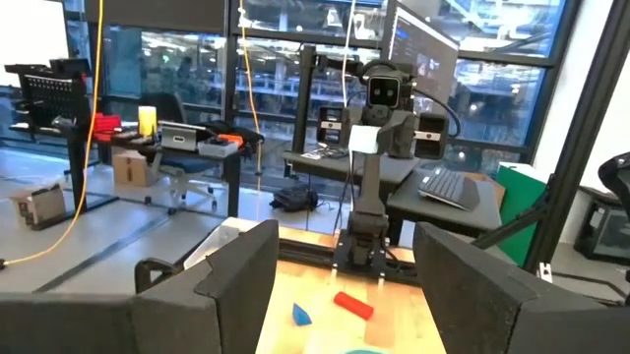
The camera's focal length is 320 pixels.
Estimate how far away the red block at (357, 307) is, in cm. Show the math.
Real size ≈ 7.9 cm
Endpoints: (335, 296), (371, 314)
Size in pixels = √((371 - 335)² + (314 - 296)²) = 40 px
Depth = focal length · real size / size in pixels = 320 · 7.9 / 40 = 63.2 cm
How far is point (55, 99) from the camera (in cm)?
208.3
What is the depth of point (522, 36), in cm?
314.5
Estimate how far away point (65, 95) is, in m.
2.062
